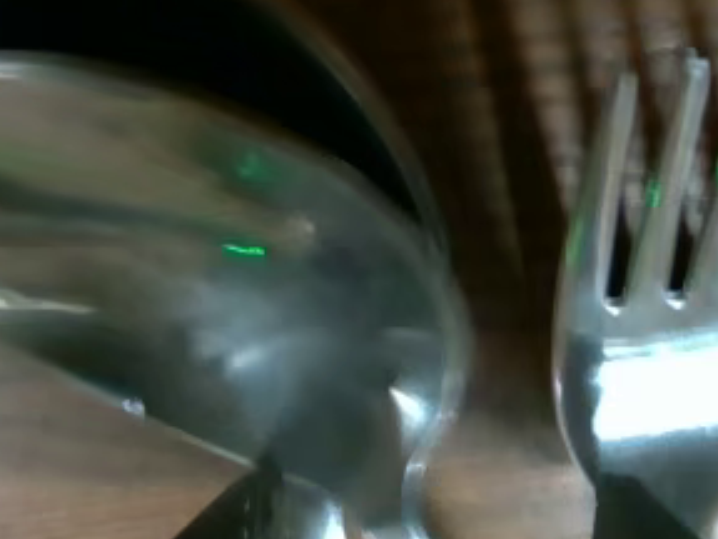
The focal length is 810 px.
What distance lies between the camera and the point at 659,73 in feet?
0.256

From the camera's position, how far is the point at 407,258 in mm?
84

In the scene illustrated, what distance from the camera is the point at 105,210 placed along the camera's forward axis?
0.264 ft

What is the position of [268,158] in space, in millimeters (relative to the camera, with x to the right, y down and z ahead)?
(-8, -10, 76)

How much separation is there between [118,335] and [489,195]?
0.043m

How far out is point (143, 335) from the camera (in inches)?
3.57

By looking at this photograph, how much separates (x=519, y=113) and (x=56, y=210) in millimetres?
47

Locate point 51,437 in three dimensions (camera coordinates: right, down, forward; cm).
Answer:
(-3.8, 2.1, 10.6)

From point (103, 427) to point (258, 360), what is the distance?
0.026 meters

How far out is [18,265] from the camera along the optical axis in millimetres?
86

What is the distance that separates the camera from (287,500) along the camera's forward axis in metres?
0.106

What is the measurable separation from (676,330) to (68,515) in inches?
3.20

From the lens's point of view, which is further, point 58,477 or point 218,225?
point 58,477

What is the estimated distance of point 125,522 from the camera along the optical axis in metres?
0.113

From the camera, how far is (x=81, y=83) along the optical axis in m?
0.073

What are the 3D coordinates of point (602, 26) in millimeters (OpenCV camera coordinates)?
(24, -24, 76)

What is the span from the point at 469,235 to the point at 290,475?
0.126 feet

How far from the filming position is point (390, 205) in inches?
3.23

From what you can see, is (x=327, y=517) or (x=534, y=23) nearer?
(x=534, y=23)
